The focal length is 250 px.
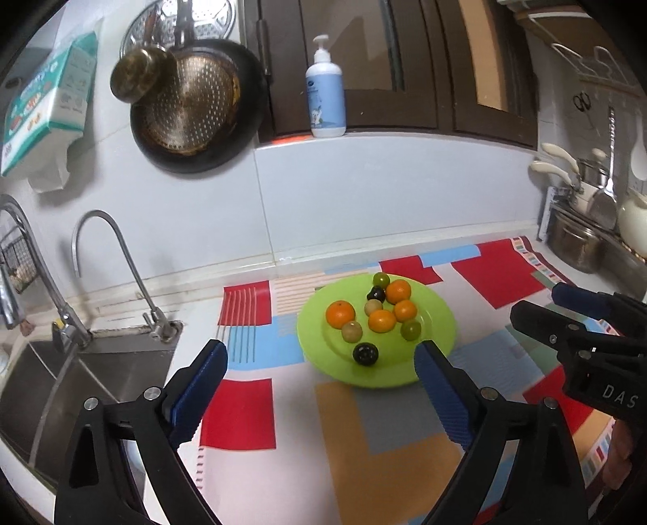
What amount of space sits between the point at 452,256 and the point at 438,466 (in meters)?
0.40

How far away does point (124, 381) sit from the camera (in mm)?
295

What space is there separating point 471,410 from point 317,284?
374 mm

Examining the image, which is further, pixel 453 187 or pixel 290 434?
pixel 453 187

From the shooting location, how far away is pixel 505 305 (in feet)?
1.10

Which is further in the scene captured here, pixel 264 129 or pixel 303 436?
pixel 264 129

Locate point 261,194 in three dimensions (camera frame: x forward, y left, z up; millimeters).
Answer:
(380, 95, 129)

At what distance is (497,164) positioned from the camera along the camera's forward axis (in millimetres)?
403

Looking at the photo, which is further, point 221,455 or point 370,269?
point 370,269

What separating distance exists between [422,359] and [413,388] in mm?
187

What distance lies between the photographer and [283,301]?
411 mm

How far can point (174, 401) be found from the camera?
0.06 metres

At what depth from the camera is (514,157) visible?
0.40m

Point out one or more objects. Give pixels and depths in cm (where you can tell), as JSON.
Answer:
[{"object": "mat", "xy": [404, 444], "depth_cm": 19.4}, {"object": "soap bottle", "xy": [326, 101], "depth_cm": 31.9}, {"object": "sink", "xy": [81, 372]}, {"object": "strainer", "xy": [194, 109], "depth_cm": 25.2}, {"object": "lime green plate", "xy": [441, 323], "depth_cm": 30.9}]

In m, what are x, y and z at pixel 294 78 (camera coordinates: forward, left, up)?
(0.336, 0.045, 0.345)

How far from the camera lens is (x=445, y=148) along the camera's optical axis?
376mm

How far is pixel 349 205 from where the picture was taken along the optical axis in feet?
1.36

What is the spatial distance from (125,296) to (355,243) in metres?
0.49
